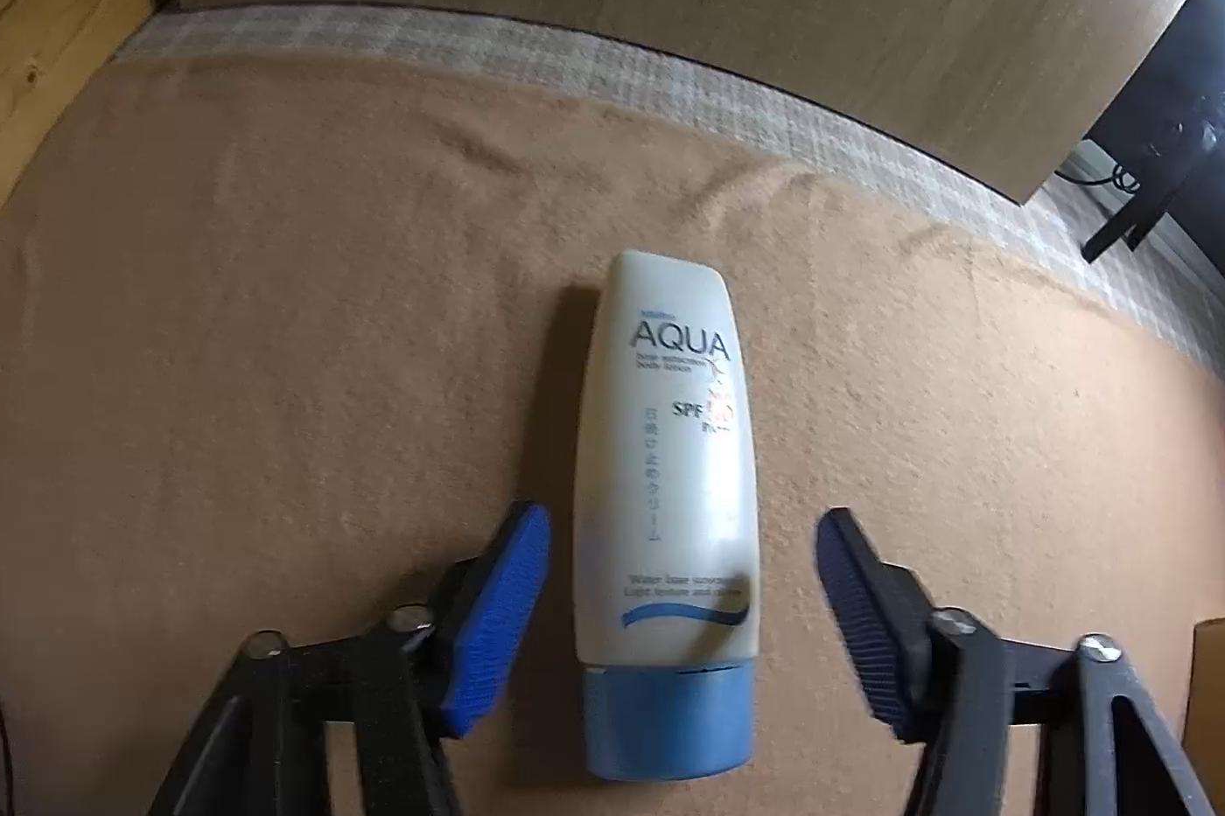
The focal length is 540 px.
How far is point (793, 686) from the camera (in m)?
0.14
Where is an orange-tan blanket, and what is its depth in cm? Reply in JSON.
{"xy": [242, 317], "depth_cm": 12.7}
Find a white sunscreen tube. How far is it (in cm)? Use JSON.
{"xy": [667, 474], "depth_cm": 12.6}
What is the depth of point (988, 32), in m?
0.20
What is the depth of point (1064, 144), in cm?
25.2
